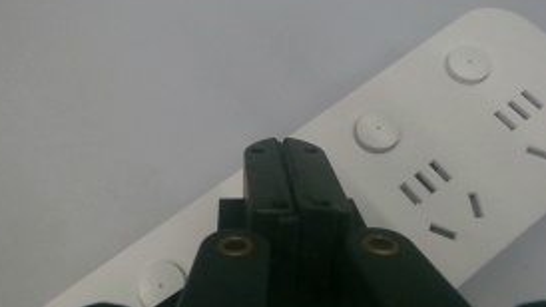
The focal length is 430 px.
If the photo were flipped vertically, which side would the round button at pixel (469, 62) be on, left or right? Answer: right
If a scanner swept across the photo starting from its left edge, which would it reach first, the round button at pixel (469, 62) or the round switch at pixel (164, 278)? Answer: the round switch
